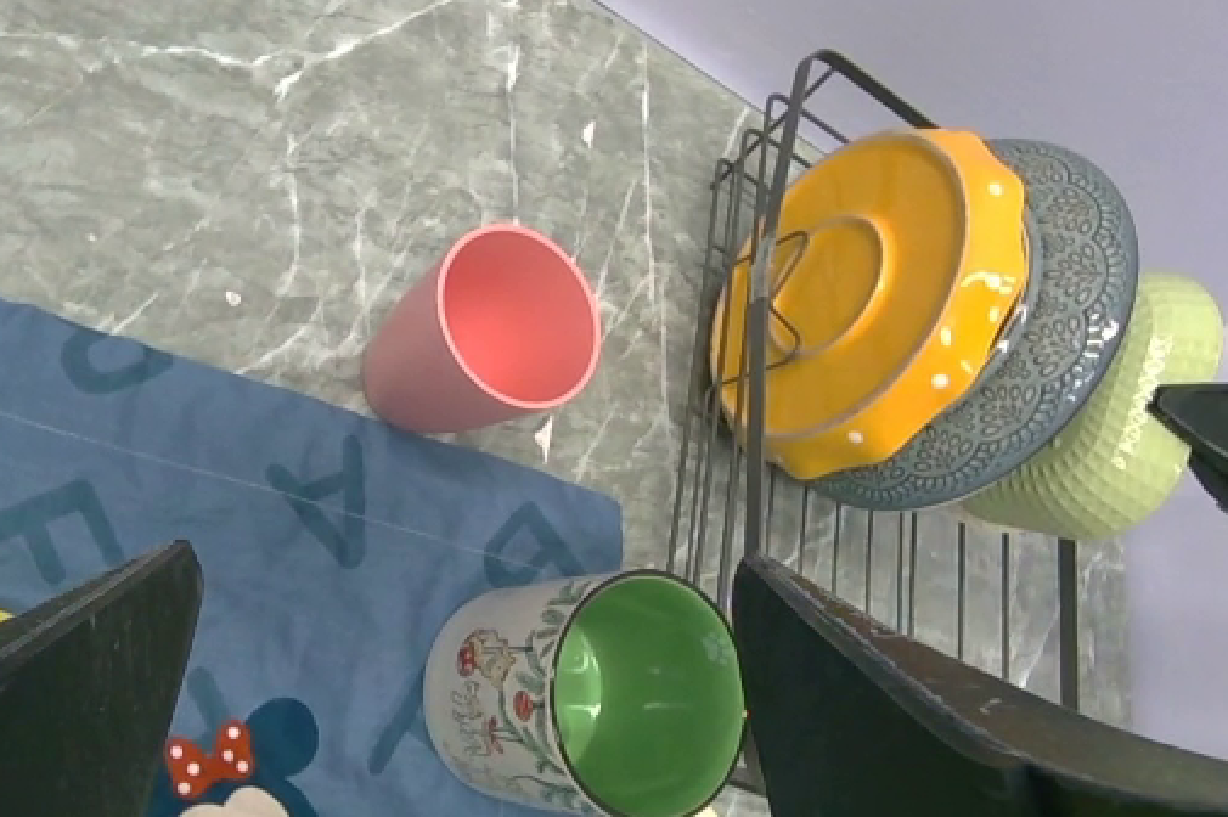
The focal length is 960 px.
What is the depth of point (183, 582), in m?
0.14
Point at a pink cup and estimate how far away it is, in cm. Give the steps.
Pixel: (489, 341)
Edges: (406, 428), (573, 262)
Apparent span = √((573 - 406)² + (428 - 262)²) = 235 px
True span ≈ 10.9 cm
Depth = focal length · true span / apparent span = 960 · 10.9 / 235 = 44.5 cm
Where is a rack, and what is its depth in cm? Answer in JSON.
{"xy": [905, 567], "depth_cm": 65.6}
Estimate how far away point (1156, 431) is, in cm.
45.2
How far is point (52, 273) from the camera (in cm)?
39.6
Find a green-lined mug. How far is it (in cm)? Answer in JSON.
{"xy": [582, 696], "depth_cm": 47.0}
